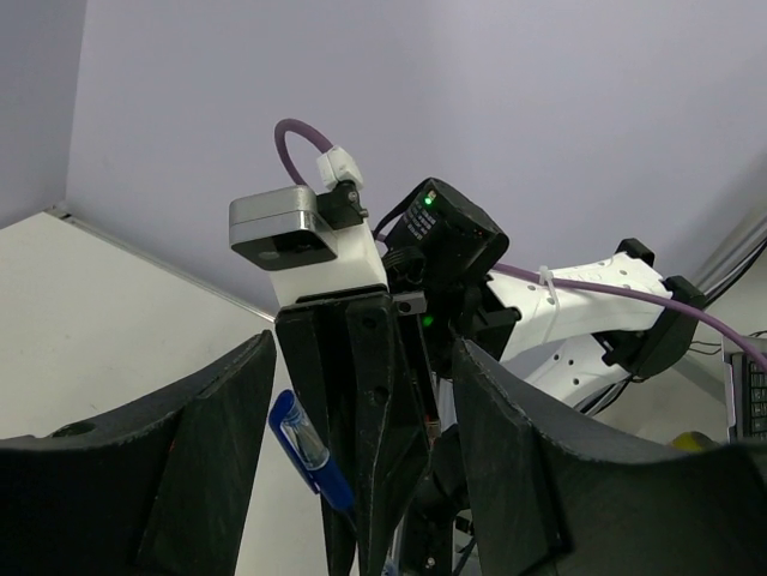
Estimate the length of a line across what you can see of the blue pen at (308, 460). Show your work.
True size ≈ 1.3 cm
Edge pixels: (296, 468), (327, 449)
Size in the image = √((327 − 296)² + (468 − 449)²) = 36 px
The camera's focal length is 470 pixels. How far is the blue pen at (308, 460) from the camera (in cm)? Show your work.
Depth = focal length × true size / size in the image = 470 × 1.3 / 36 = 17.0 cm
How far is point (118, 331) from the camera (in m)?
0.66
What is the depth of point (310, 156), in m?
0.74
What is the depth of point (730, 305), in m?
0.73
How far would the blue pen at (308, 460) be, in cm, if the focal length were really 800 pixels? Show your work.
Depth = focal length × true size / size in the image = 800 × 1.3 / 36 = 28.9 cm
